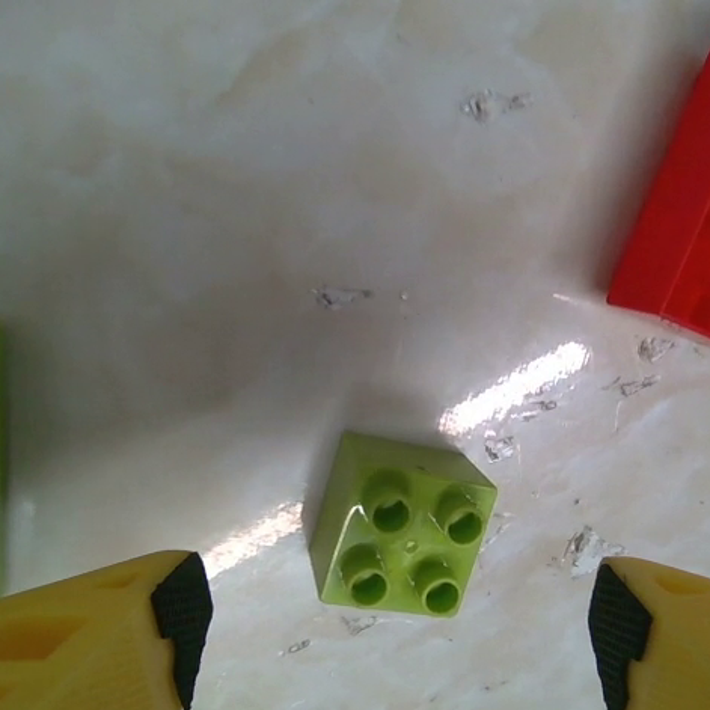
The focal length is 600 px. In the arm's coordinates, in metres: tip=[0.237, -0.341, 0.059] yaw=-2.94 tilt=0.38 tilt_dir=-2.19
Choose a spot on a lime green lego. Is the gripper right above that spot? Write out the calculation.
Lime green lego: pixel (406, 511)
Spot straight below the gripper: (362, 515)
Error right in the image ≈ 0.009 m
Error up in the image ≈ -0.001 m
Image right, in the arm's axes = (cos(yaw), sin(yaw)) = (cos(-2.94), sin(-2.94)) = (-0.980, -0.200)
Image up, in the arm's axes = (-sin(yaw), cos(yaw)) = (0.200, -0.980)
Move = error right × image right + error up × image up = 0.009 × (-0.980, -0.200) + (-0.001) × (0.200, -0.980) = (-0.009, -0.001) m
New position = tip + move = (0.237, -0.341) + (-0.009, -0.001) = (0.228, -0.342) m
Distance to move = √((-0.009)² + (-0.001)²) = 0.009 m
Lined up (within 0.02 m)? 0.009 < 0.02, so yes
